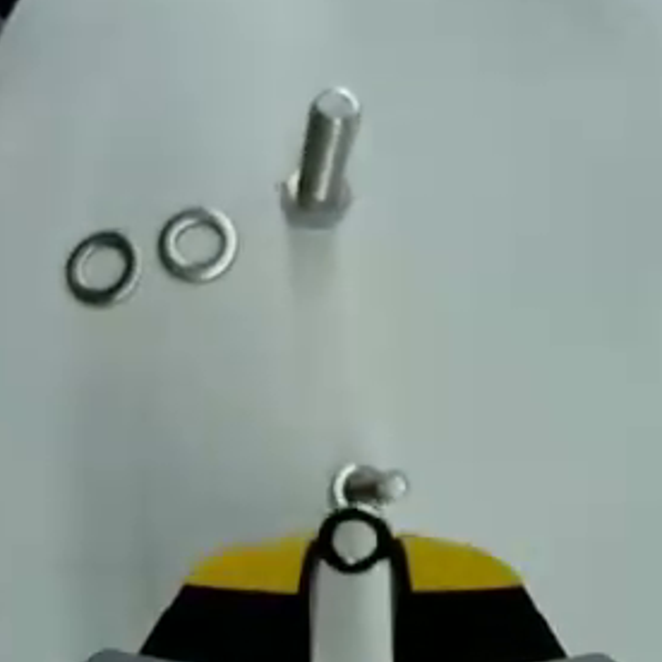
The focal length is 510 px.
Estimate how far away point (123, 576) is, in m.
0.166
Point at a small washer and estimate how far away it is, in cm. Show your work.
Position in the image: (200, 217)
Edge pixels: (159, 244), (236, 244)
Apparent size = 236 − 159 = 77 px
Actual size ≈ 3.5 cm
Depth = focal length × actual size ÷ apparent size = 510 × 3.5 ÷ 77 = 23.2 cm
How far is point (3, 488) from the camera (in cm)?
16.8
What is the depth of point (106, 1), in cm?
27.5
